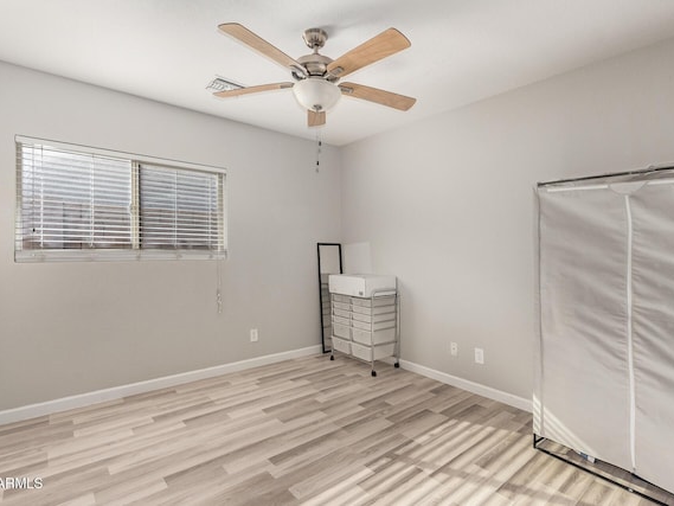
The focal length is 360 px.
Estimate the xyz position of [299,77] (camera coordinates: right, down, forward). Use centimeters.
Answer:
(-22, -100, 207)

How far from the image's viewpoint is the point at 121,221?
302 cm

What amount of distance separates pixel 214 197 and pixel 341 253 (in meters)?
1.64

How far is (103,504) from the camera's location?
173 centimetres

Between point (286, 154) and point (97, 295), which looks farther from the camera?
point (286, 154)

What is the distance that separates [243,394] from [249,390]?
0.27 ft

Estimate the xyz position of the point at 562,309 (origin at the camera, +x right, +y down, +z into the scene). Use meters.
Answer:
(1.31, 0.33, 2.10)

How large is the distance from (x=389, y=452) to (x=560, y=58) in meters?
2.75

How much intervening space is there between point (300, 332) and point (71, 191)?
8.21 ft

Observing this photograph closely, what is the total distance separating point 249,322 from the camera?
370 cm

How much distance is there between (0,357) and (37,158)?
1.42 meters

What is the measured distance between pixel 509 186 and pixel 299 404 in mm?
2391

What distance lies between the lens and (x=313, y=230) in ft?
13.9

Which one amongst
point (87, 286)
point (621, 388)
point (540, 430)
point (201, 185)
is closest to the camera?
point (621, 388)

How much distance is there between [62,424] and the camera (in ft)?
8.20

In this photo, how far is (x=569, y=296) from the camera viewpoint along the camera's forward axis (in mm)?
2075

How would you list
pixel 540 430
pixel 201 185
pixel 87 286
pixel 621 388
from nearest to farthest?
pixel 621 388, pixel 540 430, pixel 87 286, pixel 201 185

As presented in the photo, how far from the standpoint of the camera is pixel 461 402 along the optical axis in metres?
2.90

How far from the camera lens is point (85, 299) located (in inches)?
110

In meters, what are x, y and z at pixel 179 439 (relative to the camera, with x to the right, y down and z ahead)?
(-1.02, 1.20, 2.34)

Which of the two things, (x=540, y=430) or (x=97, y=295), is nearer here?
(x=540, y=430)

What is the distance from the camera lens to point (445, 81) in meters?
2.73

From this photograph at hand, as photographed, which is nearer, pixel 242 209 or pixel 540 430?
pixel 540 430
